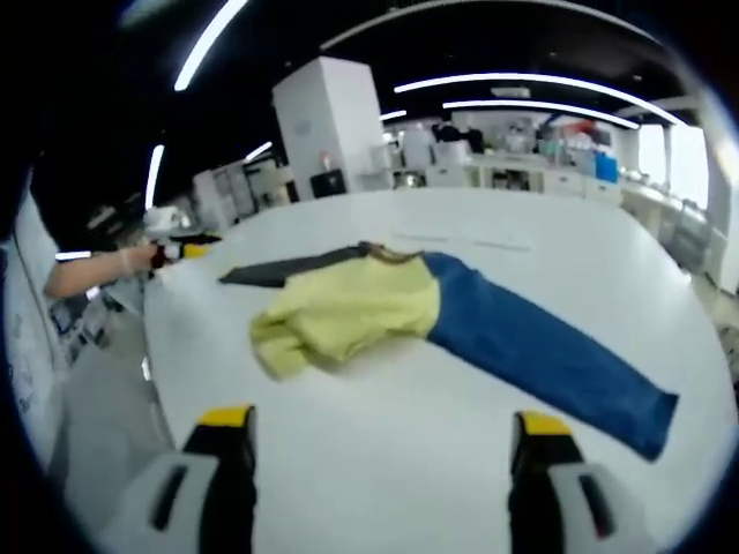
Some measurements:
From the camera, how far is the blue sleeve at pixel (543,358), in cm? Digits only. 20.2
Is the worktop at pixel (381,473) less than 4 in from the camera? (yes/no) No
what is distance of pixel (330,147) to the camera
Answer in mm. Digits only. 2440
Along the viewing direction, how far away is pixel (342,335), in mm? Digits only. 258
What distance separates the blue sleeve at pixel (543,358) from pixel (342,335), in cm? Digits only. 21.6
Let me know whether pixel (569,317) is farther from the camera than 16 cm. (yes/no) Yes
